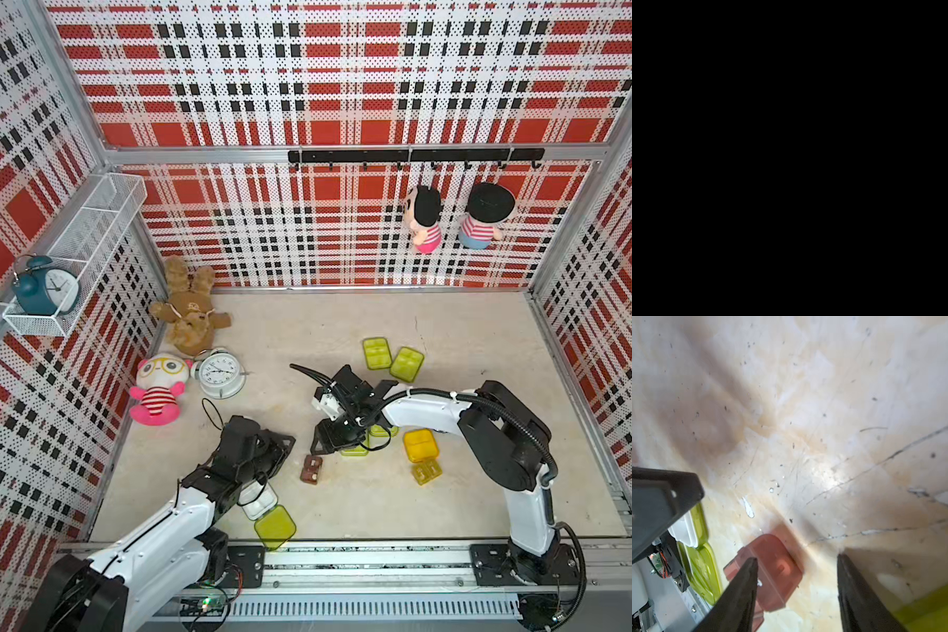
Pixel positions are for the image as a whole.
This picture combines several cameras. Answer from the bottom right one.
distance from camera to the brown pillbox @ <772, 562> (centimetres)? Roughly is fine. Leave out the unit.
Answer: 11
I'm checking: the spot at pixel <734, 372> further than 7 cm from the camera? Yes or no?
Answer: Yes
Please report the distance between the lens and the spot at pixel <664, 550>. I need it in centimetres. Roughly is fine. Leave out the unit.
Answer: 27
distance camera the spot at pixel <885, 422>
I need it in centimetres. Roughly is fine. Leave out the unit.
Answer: 7
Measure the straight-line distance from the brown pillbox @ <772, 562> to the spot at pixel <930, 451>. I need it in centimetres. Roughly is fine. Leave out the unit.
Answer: 10
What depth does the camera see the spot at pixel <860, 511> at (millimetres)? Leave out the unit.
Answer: 84
